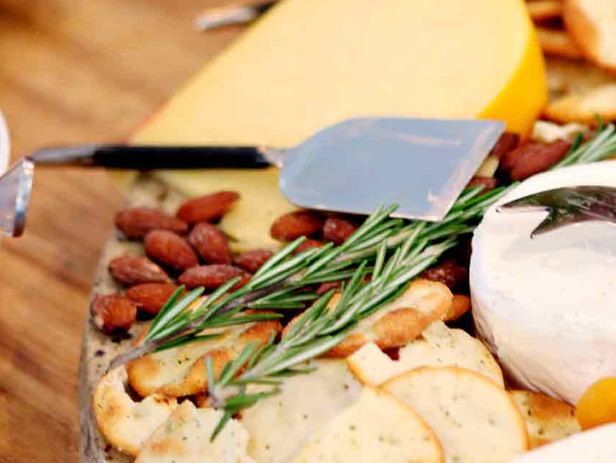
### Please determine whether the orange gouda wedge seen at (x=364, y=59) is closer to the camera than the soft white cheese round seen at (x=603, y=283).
no

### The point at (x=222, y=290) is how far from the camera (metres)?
~0.706 m

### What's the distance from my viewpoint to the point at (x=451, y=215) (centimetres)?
~72.2 cm

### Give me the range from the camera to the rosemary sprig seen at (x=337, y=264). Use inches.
~28.1 in

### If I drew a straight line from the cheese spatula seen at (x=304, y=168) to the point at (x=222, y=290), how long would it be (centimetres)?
~6.0 cm

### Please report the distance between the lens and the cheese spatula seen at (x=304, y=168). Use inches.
~29.5 in

